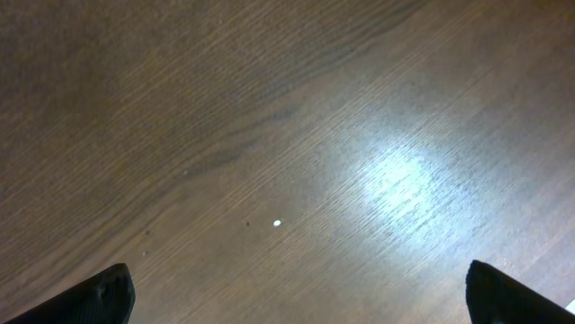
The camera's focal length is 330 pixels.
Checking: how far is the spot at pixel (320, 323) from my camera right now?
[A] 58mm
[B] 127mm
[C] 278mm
[C]

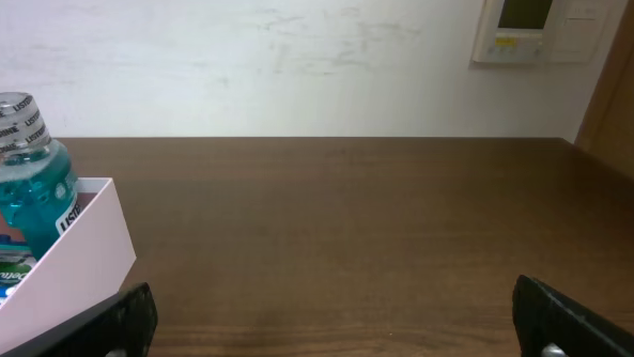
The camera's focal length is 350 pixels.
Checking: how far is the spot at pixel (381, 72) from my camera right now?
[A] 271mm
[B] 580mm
[B]

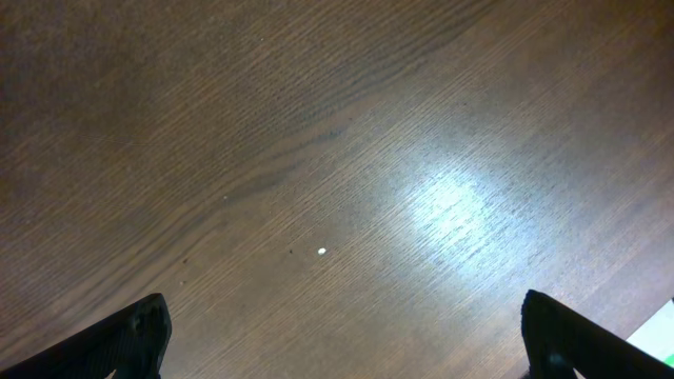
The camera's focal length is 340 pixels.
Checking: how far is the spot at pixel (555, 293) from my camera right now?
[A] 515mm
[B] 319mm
[B]

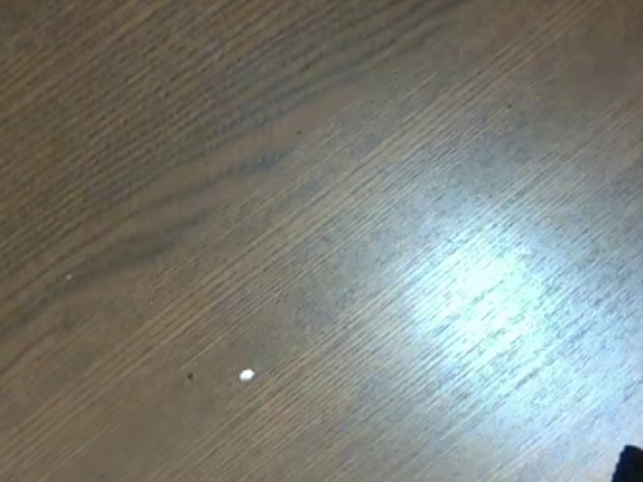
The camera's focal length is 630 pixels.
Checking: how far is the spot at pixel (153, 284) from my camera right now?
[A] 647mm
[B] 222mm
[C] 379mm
[B]

